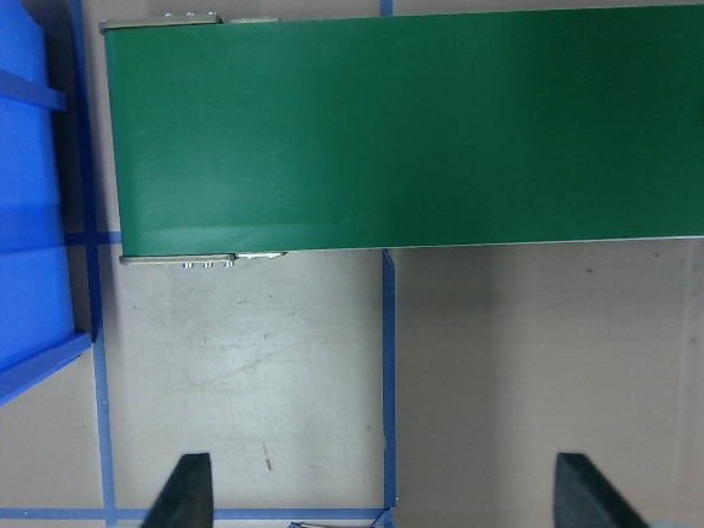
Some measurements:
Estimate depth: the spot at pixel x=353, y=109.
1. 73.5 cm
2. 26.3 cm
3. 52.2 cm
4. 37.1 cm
4. 37.1 cm
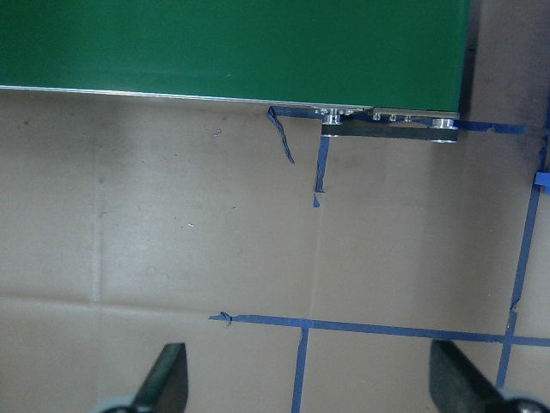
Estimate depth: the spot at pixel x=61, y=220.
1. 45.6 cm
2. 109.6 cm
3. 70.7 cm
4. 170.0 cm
1. 45.6 cm
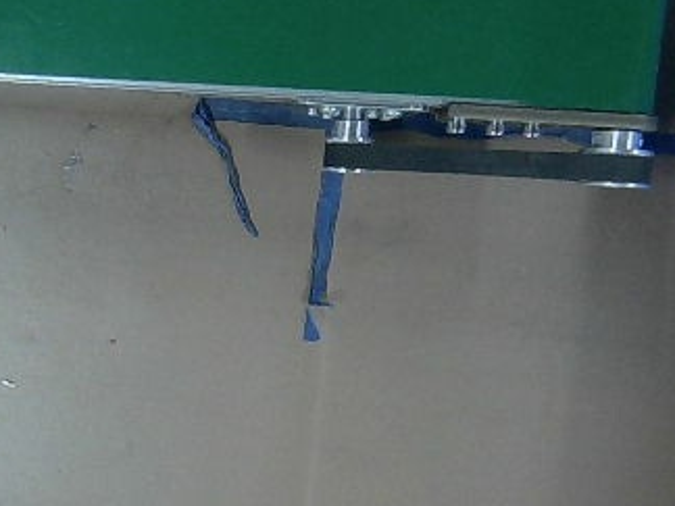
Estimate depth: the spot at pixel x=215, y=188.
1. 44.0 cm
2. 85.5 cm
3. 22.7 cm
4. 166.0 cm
1. 44.0 cm
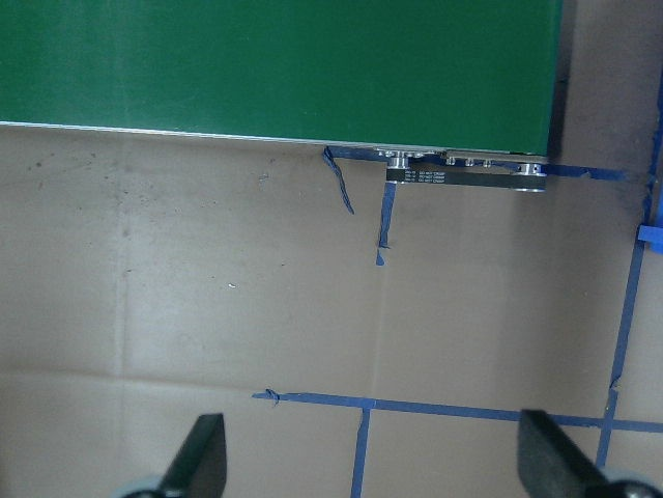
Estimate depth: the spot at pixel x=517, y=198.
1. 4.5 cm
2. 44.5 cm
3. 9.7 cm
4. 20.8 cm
2. 44.5 cm
